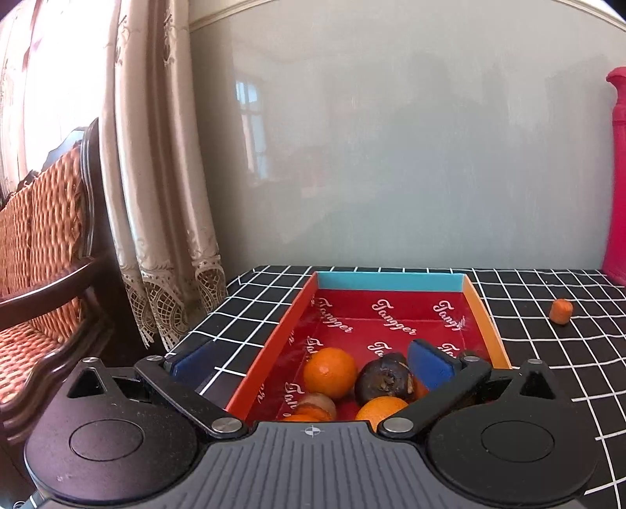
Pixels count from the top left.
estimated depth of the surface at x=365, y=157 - 46 cm
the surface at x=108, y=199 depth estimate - 43 cm
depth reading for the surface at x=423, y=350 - 12 cm
